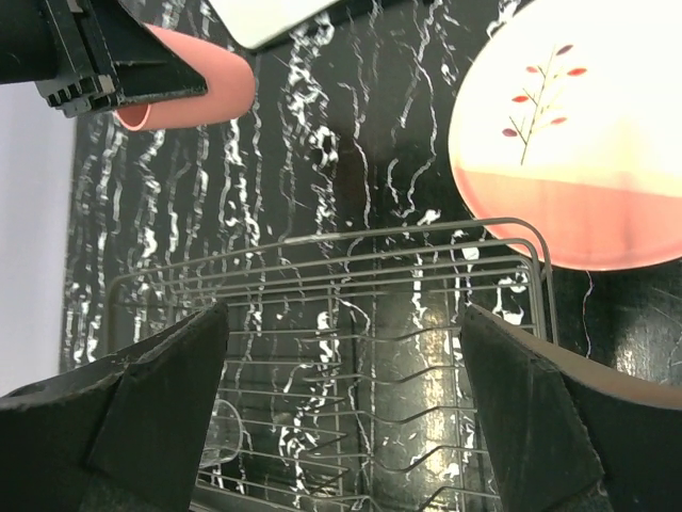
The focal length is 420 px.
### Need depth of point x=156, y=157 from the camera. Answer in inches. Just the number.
23

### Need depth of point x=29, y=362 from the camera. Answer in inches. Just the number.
26

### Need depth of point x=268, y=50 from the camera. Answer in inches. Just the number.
19

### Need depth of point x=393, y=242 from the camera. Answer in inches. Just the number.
15

